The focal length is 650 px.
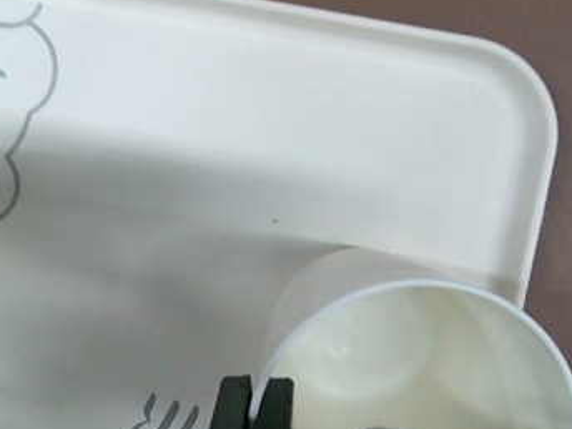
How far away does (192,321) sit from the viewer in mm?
237

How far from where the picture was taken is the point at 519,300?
0.223 metres

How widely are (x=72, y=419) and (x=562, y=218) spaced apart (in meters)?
0.193

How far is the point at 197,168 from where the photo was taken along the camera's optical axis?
235mm

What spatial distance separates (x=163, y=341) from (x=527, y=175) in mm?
143

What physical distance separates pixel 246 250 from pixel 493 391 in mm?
96

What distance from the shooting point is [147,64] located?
23.6 cm

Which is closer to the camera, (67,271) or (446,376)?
(446,376)

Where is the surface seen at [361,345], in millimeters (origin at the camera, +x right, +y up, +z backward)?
(26, -44, -222)

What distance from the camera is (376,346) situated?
222mm

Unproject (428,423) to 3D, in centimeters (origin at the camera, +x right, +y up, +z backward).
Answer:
(4.5, -6.5, -20.5)

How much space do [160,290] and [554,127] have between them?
0.151 metres

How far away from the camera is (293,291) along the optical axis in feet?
0.685

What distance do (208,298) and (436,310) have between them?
0.265 ft

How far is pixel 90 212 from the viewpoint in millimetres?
240

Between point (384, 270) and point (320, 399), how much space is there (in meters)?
0.062

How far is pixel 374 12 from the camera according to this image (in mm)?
232

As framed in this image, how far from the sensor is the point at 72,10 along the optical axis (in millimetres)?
239

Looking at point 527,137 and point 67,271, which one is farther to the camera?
point 67,271

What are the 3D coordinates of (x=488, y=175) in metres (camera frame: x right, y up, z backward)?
(0.071, 0.014, -0.223)

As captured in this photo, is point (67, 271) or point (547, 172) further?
point (67, 271)
